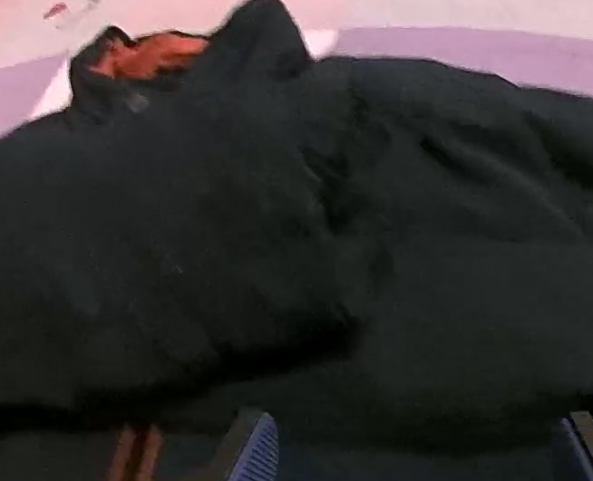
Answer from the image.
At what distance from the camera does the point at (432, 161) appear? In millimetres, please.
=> 267 mm.
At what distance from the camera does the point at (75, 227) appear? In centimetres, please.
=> 25.2 cm.
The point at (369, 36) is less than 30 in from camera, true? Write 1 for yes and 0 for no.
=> 1
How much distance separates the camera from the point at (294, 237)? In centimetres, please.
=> 23.0 cm.
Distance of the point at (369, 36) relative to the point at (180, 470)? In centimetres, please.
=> 40.4 cm.
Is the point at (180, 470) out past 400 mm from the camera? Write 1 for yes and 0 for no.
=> 0
